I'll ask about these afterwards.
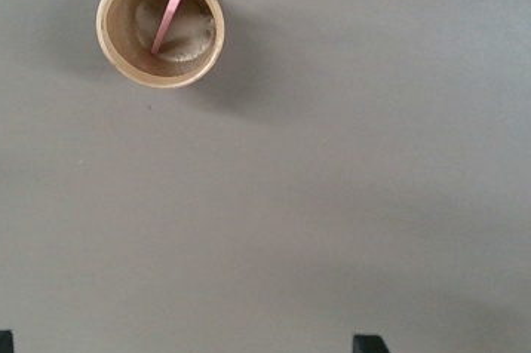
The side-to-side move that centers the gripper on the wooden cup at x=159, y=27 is 3.8 cm to the left.
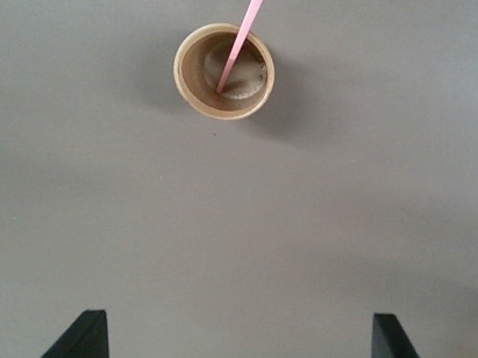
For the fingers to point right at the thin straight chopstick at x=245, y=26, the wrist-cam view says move up.
